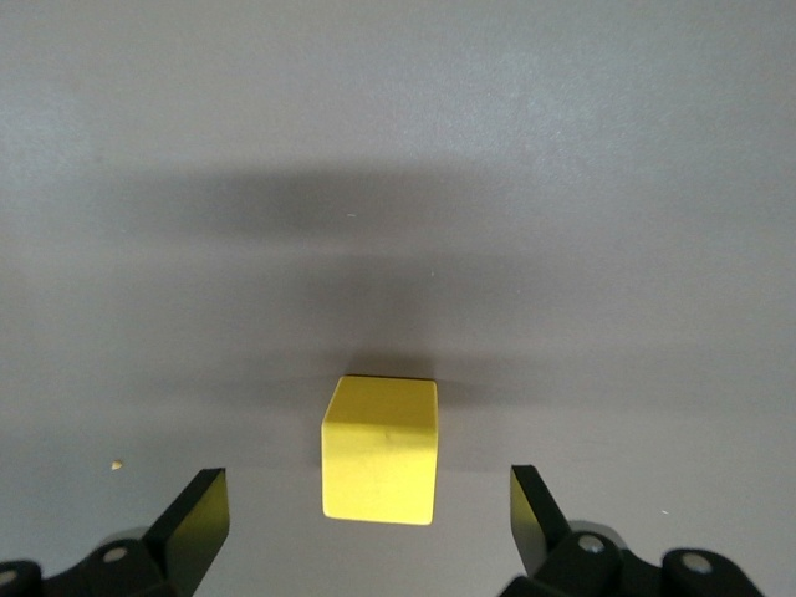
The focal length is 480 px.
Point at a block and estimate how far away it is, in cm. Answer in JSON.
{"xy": [379, 450], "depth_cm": 19.9}
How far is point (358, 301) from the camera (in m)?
0.23
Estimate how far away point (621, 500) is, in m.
0.26
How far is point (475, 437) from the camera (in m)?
0.25
